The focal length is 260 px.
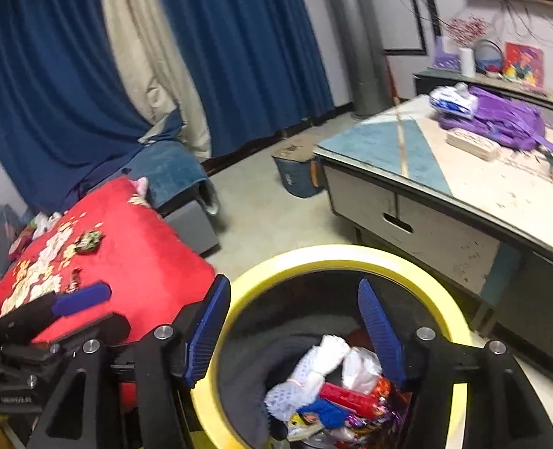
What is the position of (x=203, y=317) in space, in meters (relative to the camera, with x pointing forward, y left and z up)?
(0.095, 0.029, -0.036)

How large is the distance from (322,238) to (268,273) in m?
0.83

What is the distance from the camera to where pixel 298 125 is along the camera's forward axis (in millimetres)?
2169

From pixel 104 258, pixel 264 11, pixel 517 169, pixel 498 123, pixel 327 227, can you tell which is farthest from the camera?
pixel 264 11

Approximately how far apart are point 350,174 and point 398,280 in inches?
19.55

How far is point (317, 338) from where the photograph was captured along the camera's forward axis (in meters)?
0.40

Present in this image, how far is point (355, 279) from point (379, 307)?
0.22 meters

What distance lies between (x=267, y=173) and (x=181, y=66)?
1015mm

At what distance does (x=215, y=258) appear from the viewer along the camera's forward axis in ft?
3.99

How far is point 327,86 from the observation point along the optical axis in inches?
78.73

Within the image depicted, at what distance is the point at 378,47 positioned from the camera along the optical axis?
1.68 metres

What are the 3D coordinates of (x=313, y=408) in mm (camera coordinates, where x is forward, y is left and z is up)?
(307, -48, -267)

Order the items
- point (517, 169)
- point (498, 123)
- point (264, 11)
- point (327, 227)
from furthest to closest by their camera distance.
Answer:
point (264, 11)
point (327, 227)
point (498, 123)
point (517, 169)

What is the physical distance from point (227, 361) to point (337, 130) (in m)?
2.03

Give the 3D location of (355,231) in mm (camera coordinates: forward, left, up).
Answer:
(931, -289, -25)

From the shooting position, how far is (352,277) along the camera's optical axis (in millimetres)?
304

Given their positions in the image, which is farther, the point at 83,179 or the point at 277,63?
the point at 277,63

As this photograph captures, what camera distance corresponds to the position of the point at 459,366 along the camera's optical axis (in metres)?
0.06

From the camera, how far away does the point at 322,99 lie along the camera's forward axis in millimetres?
2051

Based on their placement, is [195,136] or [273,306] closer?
[273,306]

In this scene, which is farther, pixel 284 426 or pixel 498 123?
pixel 498 123

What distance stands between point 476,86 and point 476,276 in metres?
1.27

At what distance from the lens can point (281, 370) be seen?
389 millimetres
